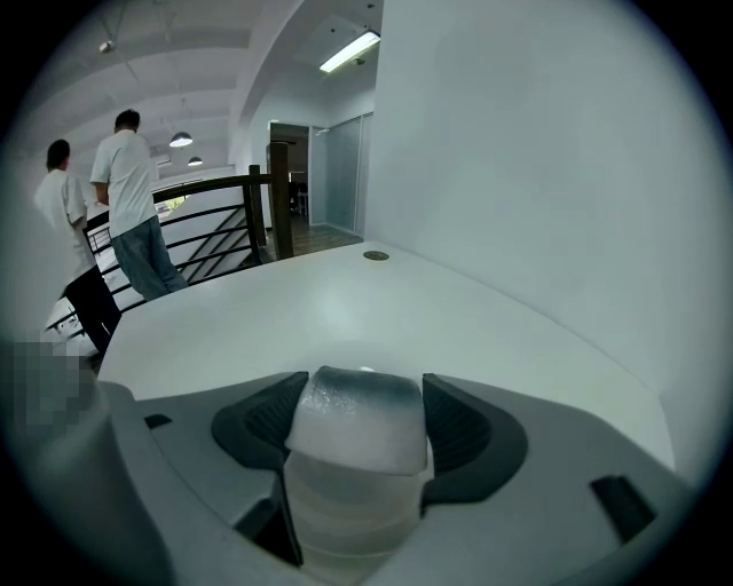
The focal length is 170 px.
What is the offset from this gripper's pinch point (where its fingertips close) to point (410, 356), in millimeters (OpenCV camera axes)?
(60, 17, 70)

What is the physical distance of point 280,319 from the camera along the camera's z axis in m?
0.21

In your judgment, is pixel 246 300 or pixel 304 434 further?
pixel 246 300

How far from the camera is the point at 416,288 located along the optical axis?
11.39 inches

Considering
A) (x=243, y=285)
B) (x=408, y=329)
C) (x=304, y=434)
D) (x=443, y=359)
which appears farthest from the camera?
(x=243, y=285)

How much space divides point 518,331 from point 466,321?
0.09 m

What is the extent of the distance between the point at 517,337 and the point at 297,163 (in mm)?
4343

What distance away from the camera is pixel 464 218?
30.6cm

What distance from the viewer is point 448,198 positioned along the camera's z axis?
315mm

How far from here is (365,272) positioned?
1.058 ft

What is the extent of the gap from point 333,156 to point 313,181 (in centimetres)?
70.8

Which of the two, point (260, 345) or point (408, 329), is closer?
point (260, 345)

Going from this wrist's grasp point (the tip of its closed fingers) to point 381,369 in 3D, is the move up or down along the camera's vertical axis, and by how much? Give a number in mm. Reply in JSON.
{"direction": "down", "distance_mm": 24}

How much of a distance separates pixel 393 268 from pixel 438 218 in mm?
157

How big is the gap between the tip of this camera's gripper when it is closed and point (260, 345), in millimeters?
126

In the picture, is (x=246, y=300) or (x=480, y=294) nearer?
(x=246, y=300)

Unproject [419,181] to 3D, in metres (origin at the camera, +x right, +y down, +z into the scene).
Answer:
(0.133, -0.253, 0.345)

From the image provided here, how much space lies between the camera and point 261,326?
0.20 metres

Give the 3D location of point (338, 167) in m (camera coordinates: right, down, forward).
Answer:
(-0.483, -2.614, 3.158)

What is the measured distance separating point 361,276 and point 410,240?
0.20 m

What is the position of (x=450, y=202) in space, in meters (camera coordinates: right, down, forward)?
(0.187, -0.189, 0.315)

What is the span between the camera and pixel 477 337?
0.20m

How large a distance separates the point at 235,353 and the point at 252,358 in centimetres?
2.4

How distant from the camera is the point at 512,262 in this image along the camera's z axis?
0.27 m

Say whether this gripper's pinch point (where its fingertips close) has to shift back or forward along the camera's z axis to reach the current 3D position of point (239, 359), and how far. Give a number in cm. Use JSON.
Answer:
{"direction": "forward", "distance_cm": 4.7}

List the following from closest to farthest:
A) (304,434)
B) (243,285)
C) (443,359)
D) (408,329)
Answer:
(304,434) < (443,359) < (408,329) < (243,285)

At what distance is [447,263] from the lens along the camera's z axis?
1.221ft
